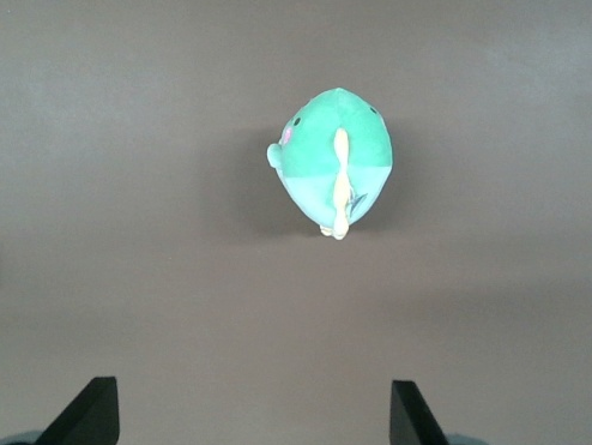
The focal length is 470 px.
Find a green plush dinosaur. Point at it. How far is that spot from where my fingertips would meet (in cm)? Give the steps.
Where the fingertips would meet: pixel (258, 391), depth ≈ 16.4 cm
Green plush dinosaur: pixel (330, 160), depth ≈ 39.6 cm
Forward = object depth - fingertip depth = 39.6 - 16.4 = 23.2 cm
Right of the fingertips ≈ 4.5 cm
Down from the fingertips ≈ -11.3 cm
Straight-line distance = sqrt(forward^2 + right^2 + down^2) = sqrt(23.2^2 + 4.5^2 + (-11.3)^2) = 26.2 cm
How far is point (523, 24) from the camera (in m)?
0.54
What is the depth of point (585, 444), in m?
0.62
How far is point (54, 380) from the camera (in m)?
0.63
